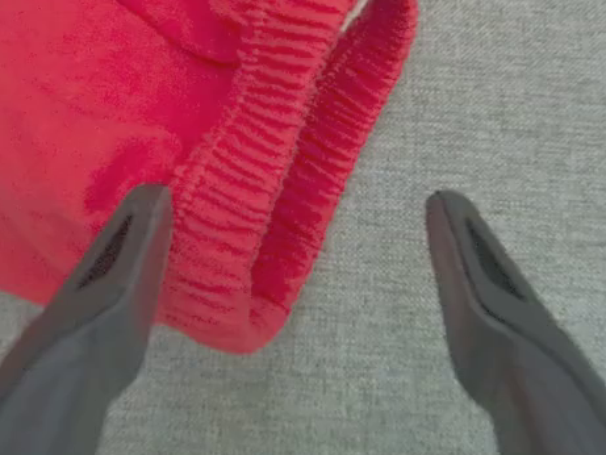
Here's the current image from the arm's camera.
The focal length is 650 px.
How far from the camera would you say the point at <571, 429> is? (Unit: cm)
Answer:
around 7.2 centimeters
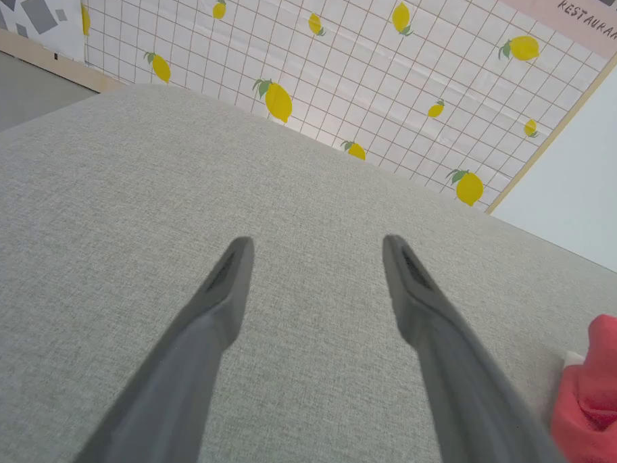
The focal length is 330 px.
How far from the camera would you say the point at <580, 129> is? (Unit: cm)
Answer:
around 86.1 centimeters
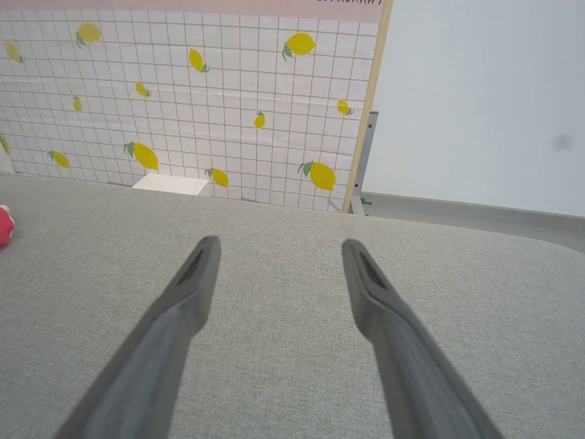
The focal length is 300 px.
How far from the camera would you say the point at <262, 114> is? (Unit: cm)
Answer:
around 77.8 centimeters
